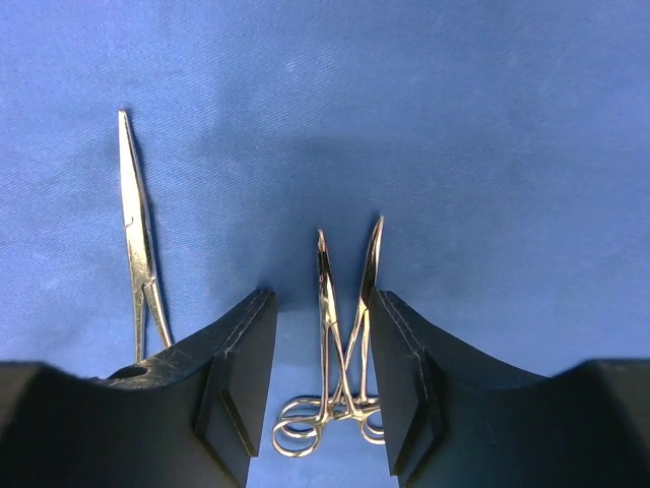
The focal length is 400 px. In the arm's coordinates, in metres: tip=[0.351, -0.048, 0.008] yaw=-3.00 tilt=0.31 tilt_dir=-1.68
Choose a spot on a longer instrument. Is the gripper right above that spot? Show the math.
Longer instrument: pixel (137, 233)
Going straight down, the gripper lands at: (315, 292)
Error right in the image: about -0.056 m
Error up in the image: about 0.030 m
Image right, in the arm's axes = (cos(yaw), sin(yaw)) = (cos(-3.00), sin(-3.00)) = (-0.990, -0.141)
Image up, in the arm's axes = (-sin(yaw), cos(yaw)) = (0.141, -0.990)
Move = error right * image right + error up * image up = -0.056 * (-0.990, -0.141) + 0.030 * (0.141, -0.990) = (0.060, -0.022) m
Goal = tip + move = (0.351, -0.048) + (0.060, -0.022) = (0.411, -0.070) m
Distance to move = sqrt(0.060^2 + (-0.022)^2) = 0.064 m
Lined up (within 0.02 m)? 0.064 >= 0.02, so no
